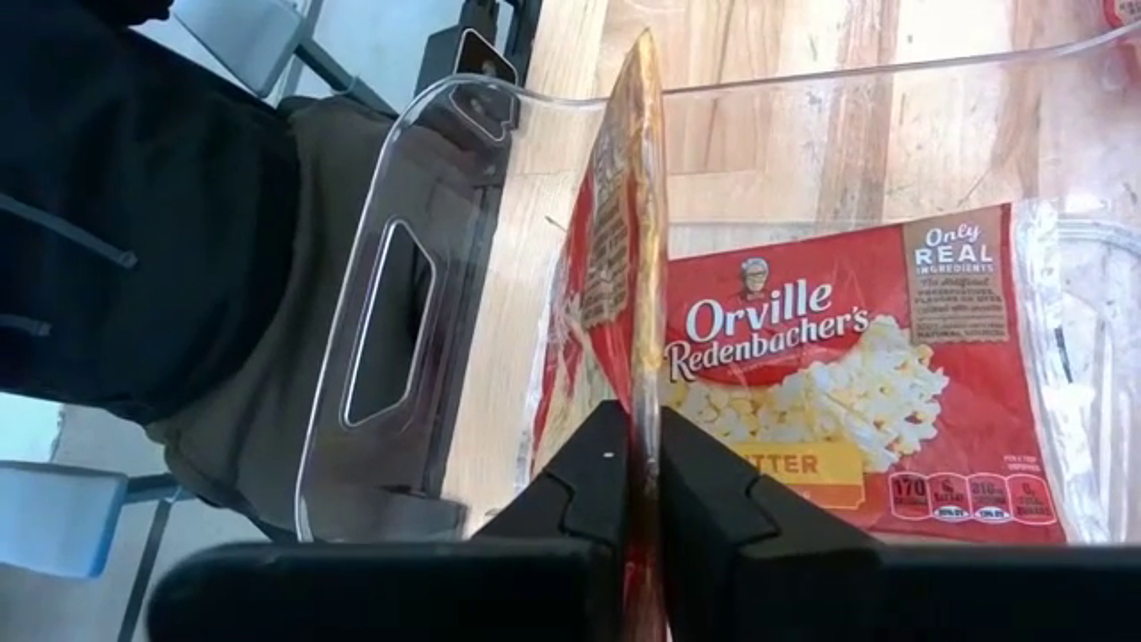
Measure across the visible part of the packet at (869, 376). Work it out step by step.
Actual size ≈ 10.0 cm
Edge pixels: (848, 232), (893, 532)
Apparent size = √((893 - 848)² + (532 - 232)²) = 303 px
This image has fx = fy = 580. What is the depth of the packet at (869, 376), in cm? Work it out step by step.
Distance = focal length × actual size / apparent size = 580 × 10.0 / 303 = 19.1 cm
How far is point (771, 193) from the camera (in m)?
0.243
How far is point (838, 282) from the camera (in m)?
0.200
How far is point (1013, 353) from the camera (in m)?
0.175
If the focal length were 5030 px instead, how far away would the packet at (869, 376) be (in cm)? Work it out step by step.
Distance = focal length × actual size / apparent size = 5030 × 10.0 / 303 = 166.0 cm
